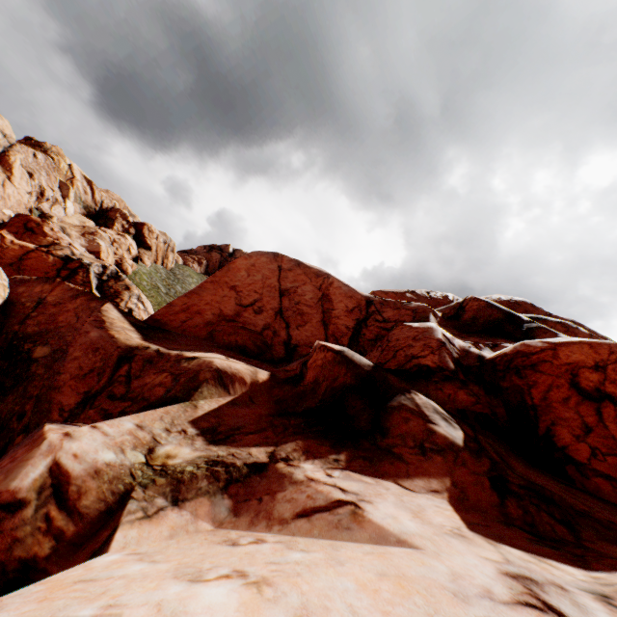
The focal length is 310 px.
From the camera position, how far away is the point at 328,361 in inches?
523

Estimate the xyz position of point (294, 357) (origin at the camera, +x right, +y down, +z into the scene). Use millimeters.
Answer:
(-993, 3457, 21906)

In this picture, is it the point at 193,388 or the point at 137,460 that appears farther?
the point at 193,388

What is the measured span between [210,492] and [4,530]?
3435 millimetres

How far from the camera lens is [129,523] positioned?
5.62m

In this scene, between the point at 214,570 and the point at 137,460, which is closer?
the point at 214,570

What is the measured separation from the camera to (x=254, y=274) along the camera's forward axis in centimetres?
2553

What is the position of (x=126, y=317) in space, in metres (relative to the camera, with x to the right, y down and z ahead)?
(-9.58, 0.48, 16.27)

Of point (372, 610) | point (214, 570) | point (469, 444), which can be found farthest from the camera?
point (469, 444)

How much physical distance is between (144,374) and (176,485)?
6791 mm

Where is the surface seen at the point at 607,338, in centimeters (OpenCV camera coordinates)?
(2497, 253, 2573)

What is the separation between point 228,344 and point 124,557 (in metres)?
17.6

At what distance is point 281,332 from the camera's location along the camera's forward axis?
75.9ft

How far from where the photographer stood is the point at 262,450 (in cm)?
866

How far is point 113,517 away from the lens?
19.5 feet

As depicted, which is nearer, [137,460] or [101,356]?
[137,460]

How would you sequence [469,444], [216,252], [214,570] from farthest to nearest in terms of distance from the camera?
[216,252], [469,444], [214,570]

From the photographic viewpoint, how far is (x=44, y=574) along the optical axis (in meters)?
5.18

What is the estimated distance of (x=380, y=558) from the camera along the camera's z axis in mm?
4305

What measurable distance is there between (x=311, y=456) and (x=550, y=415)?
9087 millimetres

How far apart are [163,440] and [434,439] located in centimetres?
771

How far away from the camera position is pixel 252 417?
432 inches

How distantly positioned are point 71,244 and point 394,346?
23994 mm
